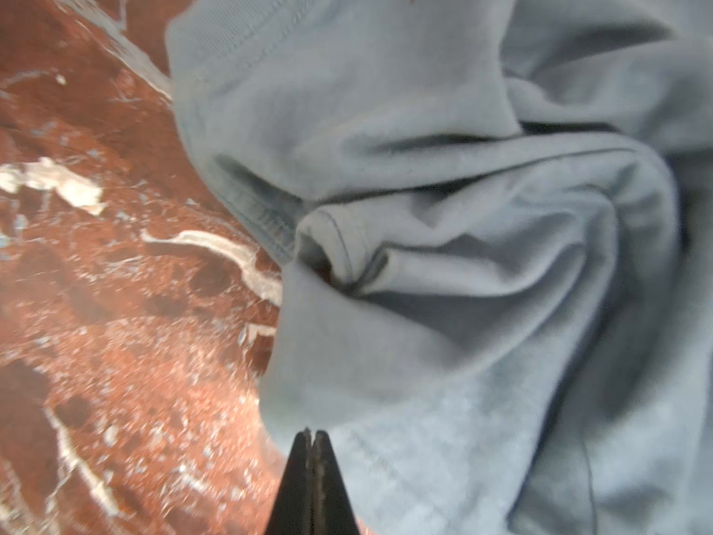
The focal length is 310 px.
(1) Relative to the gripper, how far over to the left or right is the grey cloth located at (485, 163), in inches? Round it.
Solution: The left/right displacement of the grey cloth located at (485, 163) relative to the tool tip is 2 inches right.
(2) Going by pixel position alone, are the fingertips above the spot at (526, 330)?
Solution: No.
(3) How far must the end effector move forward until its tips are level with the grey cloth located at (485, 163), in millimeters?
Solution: The axial distance from the jaws to the grey cloth located at (485, 163) is 38 millimeters.
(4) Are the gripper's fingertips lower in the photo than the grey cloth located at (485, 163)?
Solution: Yes.
